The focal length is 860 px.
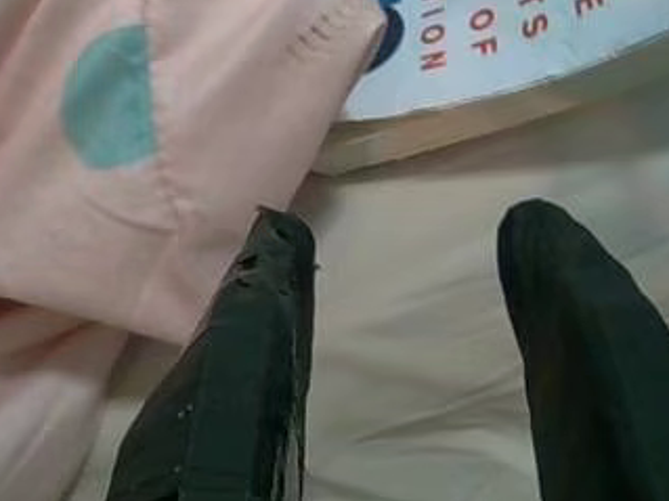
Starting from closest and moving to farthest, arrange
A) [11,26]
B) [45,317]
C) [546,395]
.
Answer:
[546,395]
[11,26]
[45,317]

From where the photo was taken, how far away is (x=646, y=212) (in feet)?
0.761

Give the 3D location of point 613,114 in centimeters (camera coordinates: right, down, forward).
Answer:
(7.8, -3.8, 23.7)

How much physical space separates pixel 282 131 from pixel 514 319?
0.098m

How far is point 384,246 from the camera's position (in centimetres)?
24.0

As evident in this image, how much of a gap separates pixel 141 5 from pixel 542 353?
0.128m

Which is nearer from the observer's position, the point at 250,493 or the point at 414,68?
the point at 250,493

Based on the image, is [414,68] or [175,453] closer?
[175,453]

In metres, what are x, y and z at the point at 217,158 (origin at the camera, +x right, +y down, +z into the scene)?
(-0.026, -0.020, 0.187)

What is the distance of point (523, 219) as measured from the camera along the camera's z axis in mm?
103

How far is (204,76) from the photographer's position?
184mm

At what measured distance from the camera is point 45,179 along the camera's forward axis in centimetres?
18.7

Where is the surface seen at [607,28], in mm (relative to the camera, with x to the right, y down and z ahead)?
(64, -52, 199)

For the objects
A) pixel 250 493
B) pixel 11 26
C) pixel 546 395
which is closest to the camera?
pixel 250 493

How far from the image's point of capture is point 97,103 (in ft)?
0.602

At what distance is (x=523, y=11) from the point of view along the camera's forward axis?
0.719 feet

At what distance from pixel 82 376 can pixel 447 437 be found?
4.20 inches

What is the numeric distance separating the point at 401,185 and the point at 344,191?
0.65 inches

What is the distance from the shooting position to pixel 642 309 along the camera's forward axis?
8.2 cm

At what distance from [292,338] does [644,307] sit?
0.110ft

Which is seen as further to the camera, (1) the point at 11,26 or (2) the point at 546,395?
(1) the point at 11,26

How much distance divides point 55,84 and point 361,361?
0.112 meters

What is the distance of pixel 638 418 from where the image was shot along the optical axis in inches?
2.82
